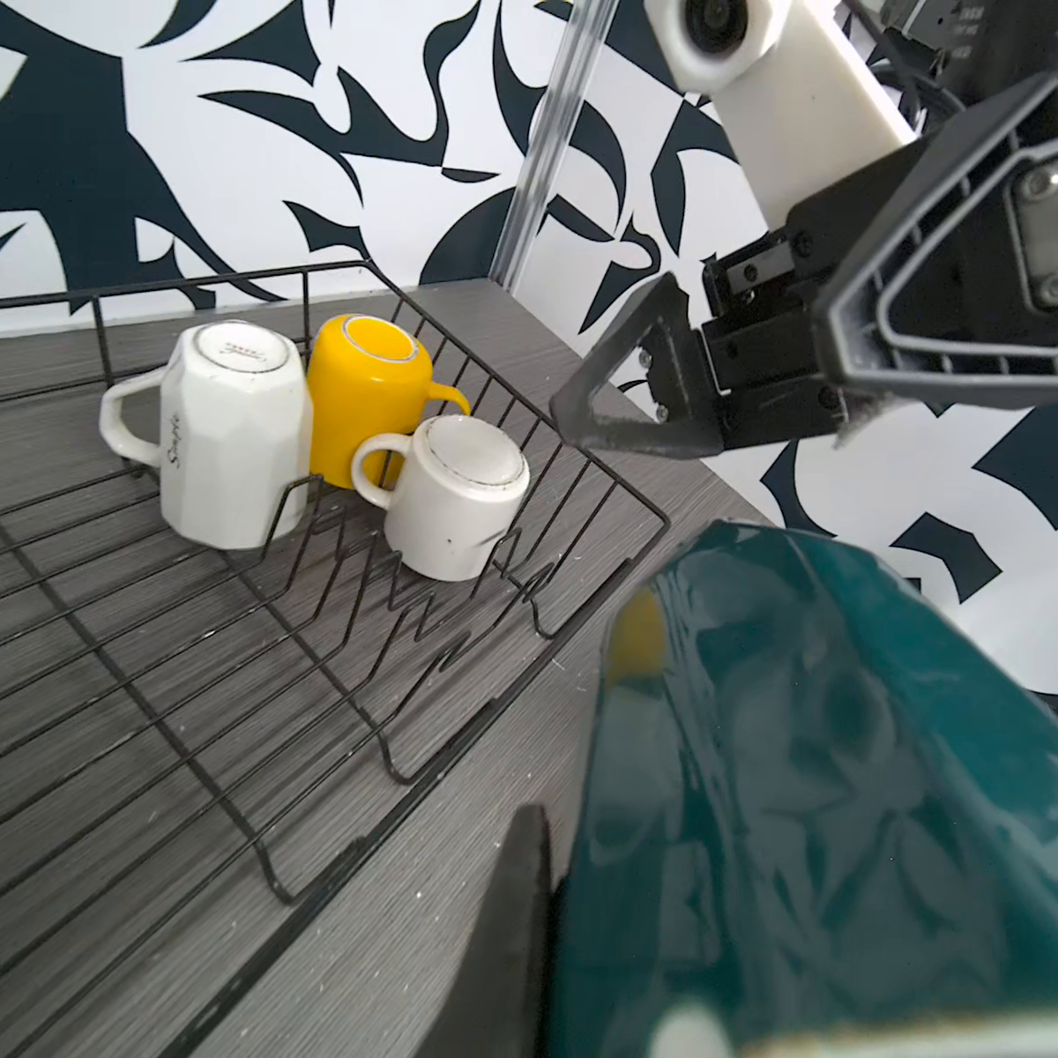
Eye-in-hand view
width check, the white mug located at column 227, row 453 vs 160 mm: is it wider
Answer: No
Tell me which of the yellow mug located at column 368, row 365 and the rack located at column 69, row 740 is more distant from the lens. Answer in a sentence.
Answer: From the camera's viewpoint, the farther of the yellow mug located at column 368, row 365 and the rack located at column 69, row 740 is the yellow mug.
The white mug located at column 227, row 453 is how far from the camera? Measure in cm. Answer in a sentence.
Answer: From where the picture was taken, the white mug located at column 227, row 453 is about 32.6 cm away.
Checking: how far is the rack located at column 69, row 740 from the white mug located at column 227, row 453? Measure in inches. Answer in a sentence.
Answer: As the crow flies, the rack located at column 69, row 740 to the white mug located at column 227, row 453 is 6.0 in.
